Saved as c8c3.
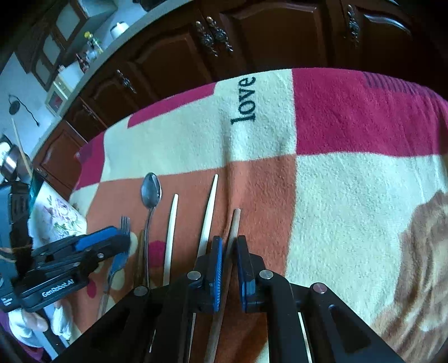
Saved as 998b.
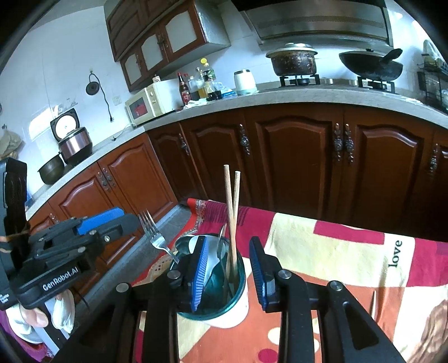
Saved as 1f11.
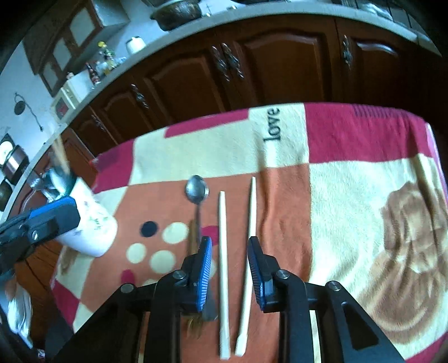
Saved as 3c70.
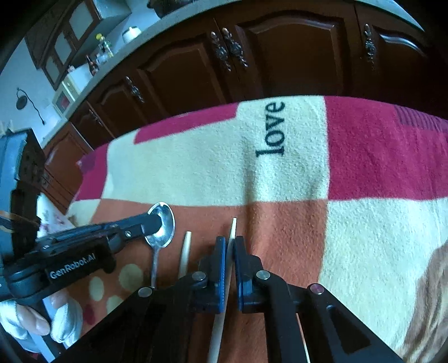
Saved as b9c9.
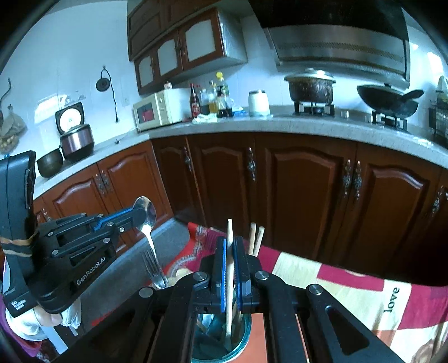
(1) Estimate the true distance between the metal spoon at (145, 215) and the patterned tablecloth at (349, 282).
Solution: ~14.7 in
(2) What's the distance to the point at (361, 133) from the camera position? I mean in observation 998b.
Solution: ~16.8 in
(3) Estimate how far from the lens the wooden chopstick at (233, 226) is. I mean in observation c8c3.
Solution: ~5.1 in
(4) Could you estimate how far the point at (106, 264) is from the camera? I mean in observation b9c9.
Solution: ~4.0 in
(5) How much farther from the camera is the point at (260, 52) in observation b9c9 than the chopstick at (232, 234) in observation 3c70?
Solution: 28.7 in
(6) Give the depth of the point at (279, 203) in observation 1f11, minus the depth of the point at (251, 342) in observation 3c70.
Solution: 4.2 in
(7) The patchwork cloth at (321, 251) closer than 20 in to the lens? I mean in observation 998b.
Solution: yes
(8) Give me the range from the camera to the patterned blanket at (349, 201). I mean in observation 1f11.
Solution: ~6.3 in
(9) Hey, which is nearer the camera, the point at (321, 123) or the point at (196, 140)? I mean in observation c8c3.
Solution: the point at (321, 123)
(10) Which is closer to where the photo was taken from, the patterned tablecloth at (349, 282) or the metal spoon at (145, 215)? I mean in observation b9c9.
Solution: the metal spoon
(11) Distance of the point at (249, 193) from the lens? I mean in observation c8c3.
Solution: ~5.5 in
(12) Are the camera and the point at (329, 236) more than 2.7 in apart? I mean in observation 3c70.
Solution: yes
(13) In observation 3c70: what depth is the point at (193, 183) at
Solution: ~6.7 in
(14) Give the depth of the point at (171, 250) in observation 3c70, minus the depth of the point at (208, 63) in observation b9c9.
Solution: -28.2 in
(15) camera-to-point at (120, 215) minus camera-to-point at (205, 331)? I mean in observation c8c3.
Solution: ~3.9 in
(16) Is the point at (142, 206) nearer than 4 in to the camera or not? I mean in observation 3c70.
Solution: no
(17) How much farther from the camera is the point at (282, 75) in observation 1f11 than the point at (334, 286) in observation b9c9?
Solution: 7.8 in
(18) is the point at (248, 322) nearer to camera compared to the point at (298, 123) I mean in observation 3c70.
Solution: yes
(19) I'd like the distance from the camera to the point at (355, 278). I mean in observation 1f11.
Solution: ~4.5 in
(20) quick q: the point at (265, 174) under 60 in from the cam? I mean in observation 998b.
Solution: yes
